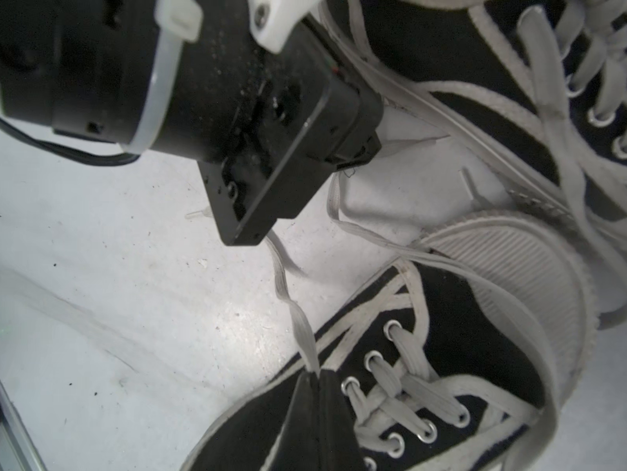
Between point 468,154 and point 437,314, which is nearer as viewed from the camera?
point 437,314

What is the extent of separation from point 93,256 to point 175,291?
0.311 ft

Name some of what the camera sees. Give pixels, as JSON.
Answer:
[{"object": "flat white lace", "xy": [290, 301]}]

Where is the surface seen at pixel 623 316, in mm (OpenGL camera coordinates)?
(158, -38, -131)

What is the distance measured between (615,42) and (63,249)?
386 millimetres

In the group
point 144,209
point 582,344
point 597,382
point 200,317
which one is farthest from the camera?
point 144,209

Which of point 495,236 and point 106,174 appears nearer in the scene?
point 495,236

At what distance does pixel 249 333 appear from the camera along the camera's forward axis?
18.7 cm

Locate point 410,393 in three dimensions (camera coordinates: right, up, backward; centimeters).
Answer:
(4.3, -6.5, -11.6)

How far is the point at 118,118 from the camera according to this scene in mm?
68

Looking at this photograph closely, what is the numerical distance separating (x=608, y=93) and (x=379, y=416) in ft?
0.490

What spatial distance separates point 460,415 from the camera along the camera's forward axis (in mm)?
112

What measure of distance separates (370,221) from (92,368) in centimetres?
25.6

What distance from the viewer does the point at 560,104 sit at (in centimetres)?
9.4

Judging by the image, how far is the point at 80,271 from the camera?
0.240 metres

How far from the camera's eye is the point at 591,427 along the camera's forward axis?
130 mm

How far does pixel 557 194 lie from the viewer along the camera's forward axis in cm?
11.5

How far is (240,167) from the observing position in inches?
3.44
